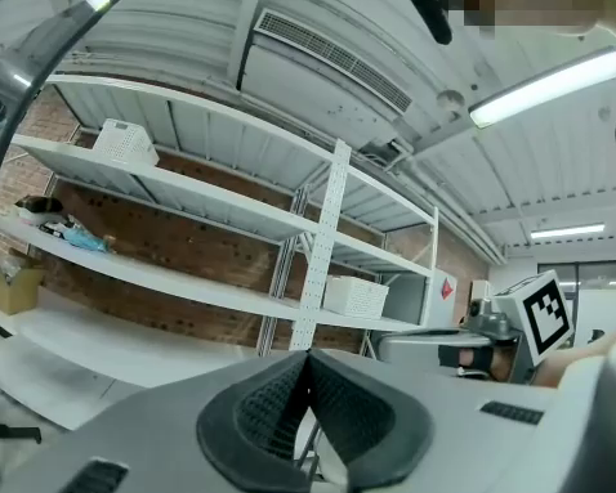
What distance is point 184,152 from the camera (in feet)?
4.095

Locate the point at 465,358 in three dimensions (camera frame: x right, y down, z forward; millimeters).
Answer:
(140, 97, 128)

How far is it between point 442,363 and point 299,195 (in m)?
1.562

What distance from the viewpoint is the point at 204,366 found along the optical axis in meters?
0.833

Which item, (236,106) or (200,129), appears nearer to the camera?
(200,129)

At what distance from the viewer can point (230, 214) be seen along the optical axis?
1.089 metres

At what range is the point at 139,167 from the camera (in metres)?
0.632

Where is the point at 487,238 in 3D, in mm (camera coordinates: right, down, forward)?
(3131, -185, 2700)

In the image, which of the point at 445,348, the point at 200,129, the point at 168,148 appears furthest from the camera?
the point at 168,148

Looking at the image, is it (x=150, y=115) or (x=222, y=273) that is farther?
(x=222, y=273)

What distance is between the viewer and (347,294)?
102.7 centimetres

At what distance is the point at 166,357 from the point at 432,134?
2.791 meters

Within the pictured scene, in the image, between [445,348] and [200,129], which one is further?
[200,129]

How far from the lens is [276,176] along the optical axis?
141.6 centimetres

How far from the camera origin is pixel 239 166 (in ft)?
4.525

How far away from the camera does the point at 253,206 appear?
2.696 ft

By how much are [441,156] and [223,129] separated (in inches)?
91.36

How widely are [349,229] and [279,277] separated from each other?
0.834m

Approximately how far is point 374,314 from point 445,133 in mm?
1826

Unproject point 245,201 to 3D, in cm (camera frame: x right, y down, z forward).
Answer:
(-26.8, -19.6, 81.1)

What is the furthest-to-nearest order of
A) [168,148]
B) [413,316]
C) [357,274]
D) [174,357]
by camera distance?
[357,274]
[413,316]
[168,148]
[174,357]

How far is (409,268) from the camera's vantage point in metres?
1.229

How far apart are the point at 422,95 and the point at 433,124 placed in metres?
0.368
